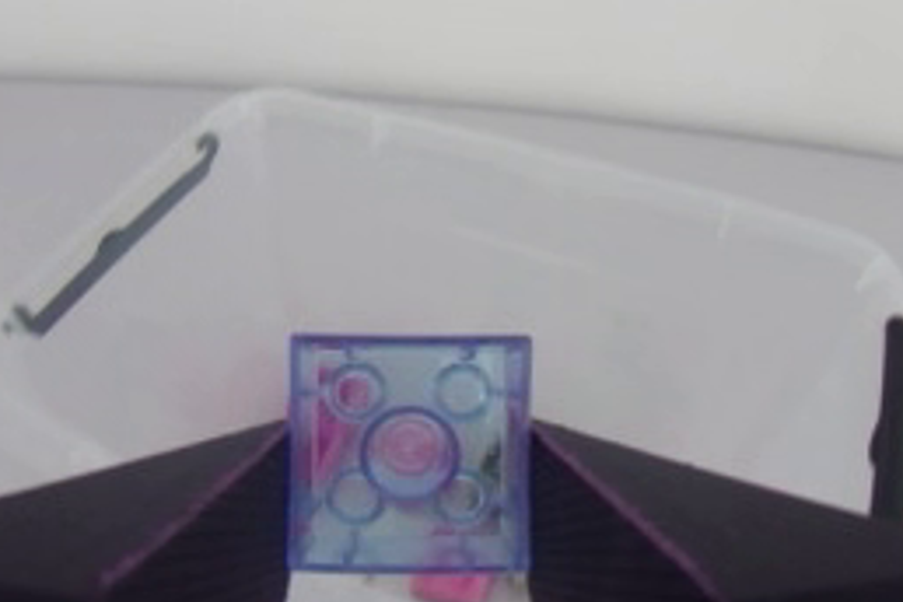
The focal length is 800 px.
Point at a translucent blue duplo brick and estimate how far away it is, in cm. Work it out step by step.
Location: (407, 453)
Endpoints: (409, 337), (409, 575)
Size in the image = 575 - 337 = 238 px
Real size: about 3.2 cm
Depth = focal length * real size / size in the image = 800 * 3.2 / 238 = 10.8 cm
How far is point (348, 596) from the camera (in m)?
0.170
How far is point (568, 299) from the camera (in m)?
0.318
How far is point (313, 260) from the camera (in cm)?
36.9
